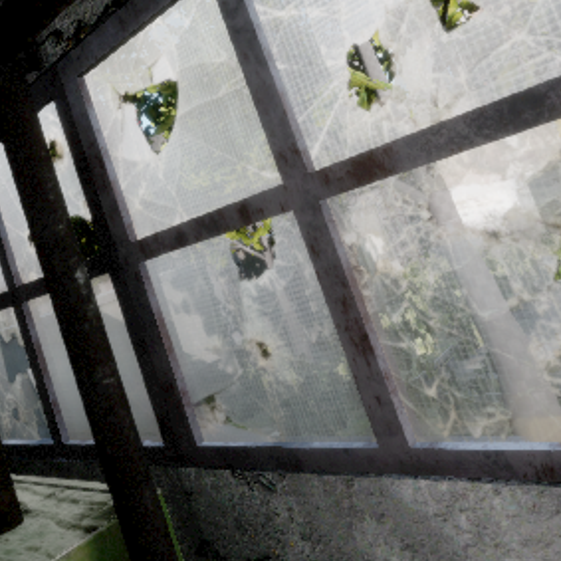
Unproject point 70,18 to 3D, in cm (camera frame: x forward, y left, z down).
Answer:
(334, 121, -151)

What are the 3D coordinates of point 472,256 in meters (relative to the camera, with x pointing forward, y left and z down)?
(8.83, -2.34, -0.38)

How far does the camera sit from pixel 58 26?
11.2 feet

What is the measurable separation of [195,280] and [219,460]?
12.9 meters

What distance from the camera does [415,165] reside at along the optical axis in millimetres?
2500

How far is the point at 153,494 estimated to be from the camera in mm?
1770

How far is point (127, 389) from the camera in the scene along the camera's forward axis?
14.2 meters

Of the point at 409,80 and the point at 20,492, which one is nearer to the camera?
the point at 20,492

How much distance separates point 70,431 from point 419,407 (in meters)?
7.69

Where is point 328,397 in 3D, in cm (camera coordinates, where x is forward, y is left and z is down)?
(1362, -79, 222)

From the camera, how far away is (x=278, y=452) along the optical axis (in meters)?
3.35

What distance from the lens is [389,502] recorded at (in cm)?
298

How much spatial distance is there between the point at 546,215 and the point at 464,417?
51.2 feet

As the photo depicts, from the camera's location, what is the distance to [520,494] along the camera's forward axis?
2.62m

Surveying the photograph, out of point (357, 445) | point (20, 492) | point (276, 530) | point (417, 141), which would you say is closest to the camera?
point (417, 141)

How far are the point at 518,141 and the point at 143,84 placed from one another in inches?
771

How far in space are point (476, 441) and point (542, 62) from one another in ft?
23.2

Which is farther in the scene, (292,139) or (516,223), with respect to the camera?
(516,223)

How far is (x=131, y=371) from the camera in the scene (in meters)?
14.4

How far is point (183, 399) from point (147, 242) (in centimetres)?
91

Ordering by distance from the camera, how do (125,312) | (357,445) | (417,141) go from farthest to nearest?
(125,312) → (357,445) → (417,141)

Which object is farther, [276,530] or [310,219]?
[276,530]

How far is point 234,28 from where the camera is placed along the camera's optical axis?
277 cm
